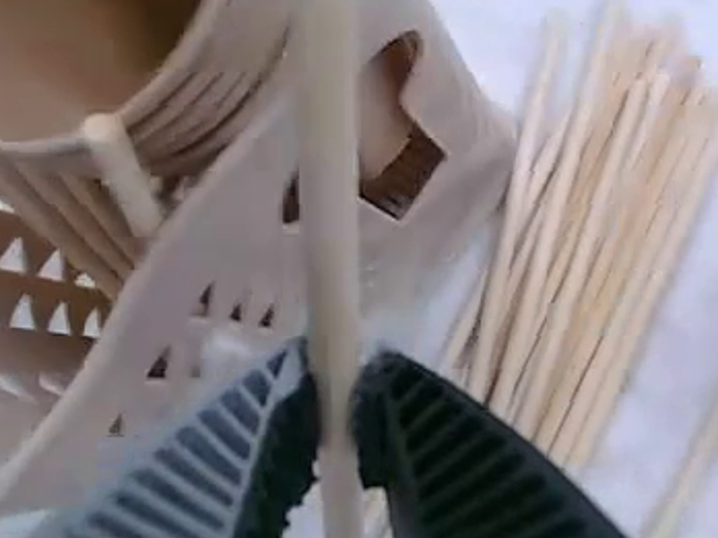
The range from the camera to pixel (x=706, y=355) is 28.4 centimeters.
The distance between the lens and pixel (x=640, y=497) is 28.8 centimeters.
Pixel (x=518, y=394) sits 29.9 centimeters from the camera.
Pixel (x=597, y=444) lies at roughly 29.2 centimeters from the camera.
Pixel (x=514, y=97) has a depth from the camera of 30.4 centimeters.
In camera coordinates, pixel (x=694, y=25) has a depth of 29.0 centimeters.
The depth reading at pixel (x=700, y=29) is 29.0 centimeters.
